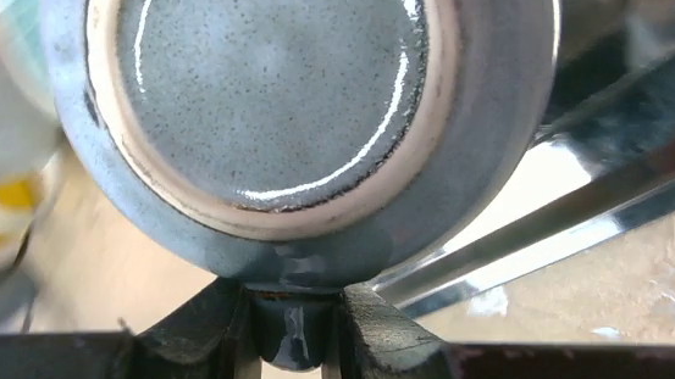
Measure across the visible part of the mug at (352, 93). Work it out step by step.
Actual size ≈ 8.4 cm
Edges: (55, 93), (548, 93)
Size in pixels = 548 - 55 = 493 px
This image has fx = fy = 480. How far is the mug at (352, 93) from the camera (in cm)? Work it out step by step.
Depth = focal length * actual size / size in pixels = 480 * 8.4 / 493 = 8.2 cm
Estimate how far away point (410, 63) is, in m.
0.072
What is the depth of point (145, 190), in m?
0.087
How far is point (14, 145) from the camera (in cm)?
29.9
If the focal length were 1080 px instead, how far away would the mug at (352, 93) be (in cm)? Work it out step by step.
Depth = focal length * actual size / size in pixels = 1080 * 8.4 / 493 = 18.4 cm
